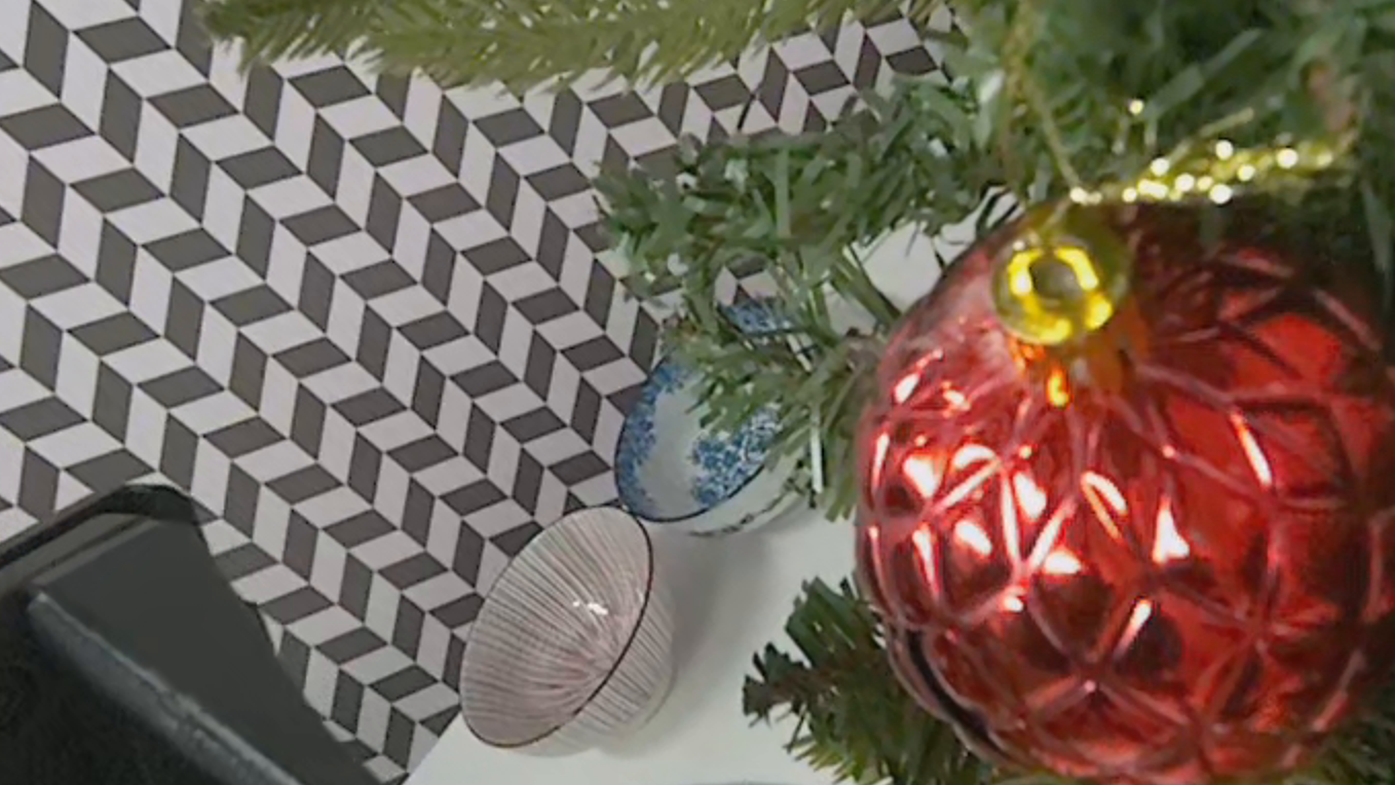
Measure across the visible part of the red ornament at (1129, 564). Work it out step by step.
Real span ≈ 4.8 cm
Opposite edges: (1068, 776), (1224, 244)
Span in pixels = sqrt((1224 - 1068)^2 + (776 - 244)^2) = 554 px
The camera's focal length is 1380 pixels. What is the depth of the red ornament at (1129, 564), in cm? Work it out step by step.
Distance from the camera = focal length * real span / span in pixels = 1380 * 4.8 / 554 = 12.0 cm
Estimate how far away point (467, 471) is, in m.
0.769
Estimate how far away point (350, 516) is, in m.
0.741
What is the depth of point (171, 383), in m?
0.679
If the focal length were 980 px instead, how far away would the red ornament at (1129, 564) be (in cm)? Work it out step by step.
Distance from the camera = focal length * real span / span in pixels = 980 * 4.8 / 554 = 8.5 cm
